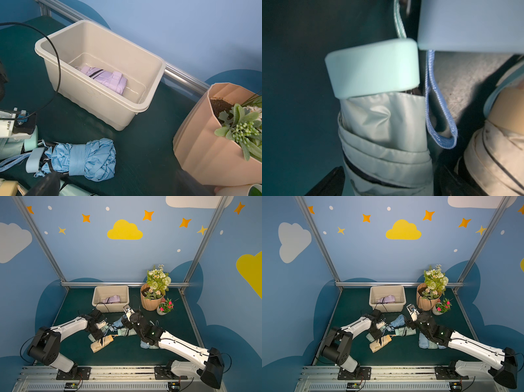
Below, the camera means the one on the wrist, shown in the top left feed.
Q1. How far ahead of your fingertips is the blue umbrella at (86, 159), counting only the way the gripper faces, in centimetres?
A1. 15.0cm.

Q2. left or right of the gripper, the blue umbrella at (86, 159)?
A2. Left.

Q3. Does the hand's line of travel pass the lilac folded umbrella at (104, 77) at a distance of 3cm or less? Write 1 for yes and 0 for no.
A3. 0

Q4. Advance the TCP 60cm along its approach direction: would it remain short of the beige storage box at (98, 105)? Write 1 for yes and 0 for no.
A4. 0

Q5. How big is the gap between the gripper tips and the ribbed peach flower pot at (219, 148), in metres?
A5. 0.263m.

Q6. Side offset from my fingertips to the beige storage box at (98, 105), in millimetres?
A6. 43mm left.

